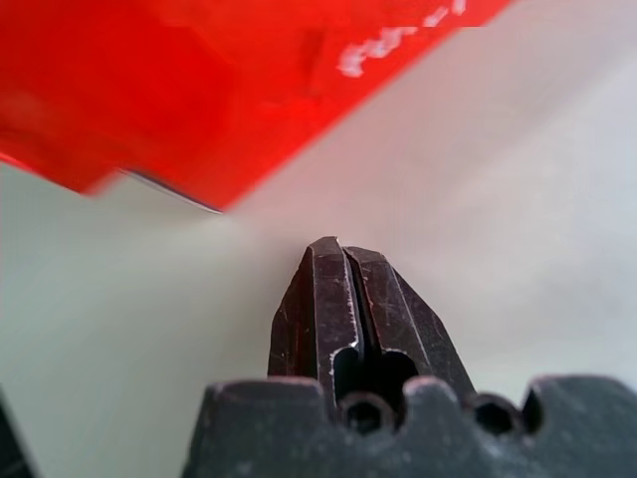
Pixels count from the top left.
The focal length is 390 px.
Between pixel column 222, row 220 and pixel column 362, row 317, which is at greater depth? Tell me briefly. Probably pixel column 222, row 220.
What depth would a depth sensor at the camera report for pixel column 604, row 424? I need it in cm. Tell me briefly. 4.5cm.
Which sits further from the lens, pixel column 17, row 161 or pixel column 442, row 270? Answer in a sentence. It's pixel column 442, row 270.
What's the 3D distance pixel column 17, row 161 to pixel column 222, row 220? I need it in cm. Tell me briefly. Roughly 5.0cm in a straight line.
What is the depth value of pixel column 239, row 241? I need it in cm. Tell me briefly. About 11.0cm.
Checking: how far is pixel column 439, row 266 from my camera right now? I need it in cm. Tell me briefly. Approximately 10.2cm.
